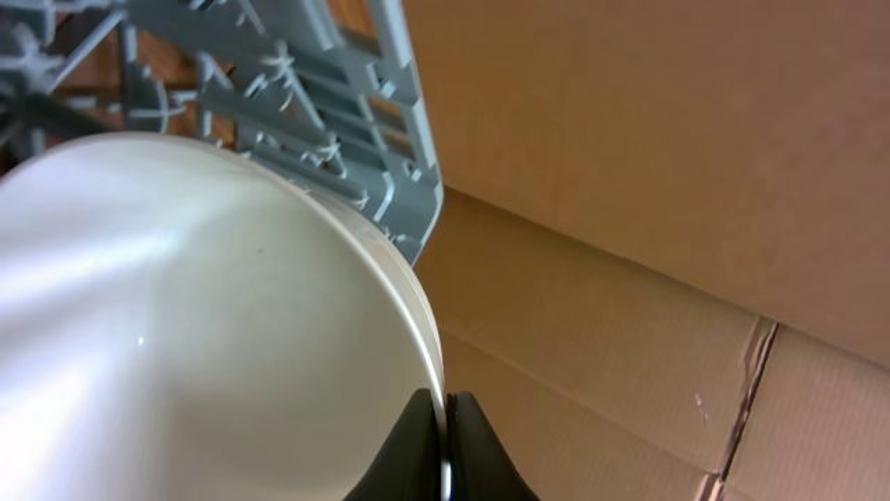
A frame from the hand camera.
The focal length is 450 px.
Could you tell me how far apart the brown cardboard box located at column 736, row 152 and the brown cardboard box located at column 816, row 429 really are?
It comes to 40.4 centimeters.
